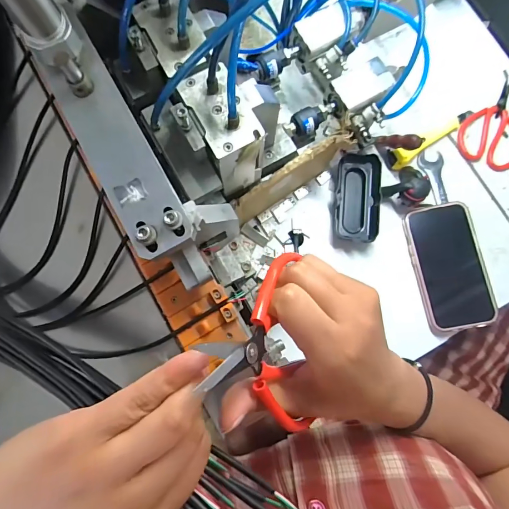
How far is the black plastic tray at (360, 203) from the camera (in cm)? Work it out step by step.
Opposite edges: (360, 153), (354, 241)
Actual span across the line of sight ~ 10.9 cm
Span in pixels = sqrt((360 - 354)**2 + (241 - 153)**2) = 88 px
Focal length ~ 350 px
Depth = focal length * actual span / span in pixels = 350 * 10.9 / 88 = 43.4 cm
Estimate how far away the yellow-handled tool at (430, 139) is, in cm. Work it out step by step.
Opposite edges: (382, 156), (471, 113)
Actual span across the line of sight ~ 12.9 cm
Span in pixels = sqrt((471 - 382)**2 + (156 - 113)**2) = 99 px
Depth = focal length * actual span / span in pixels = 350 * 12.9 / 99 = 45.6 cm
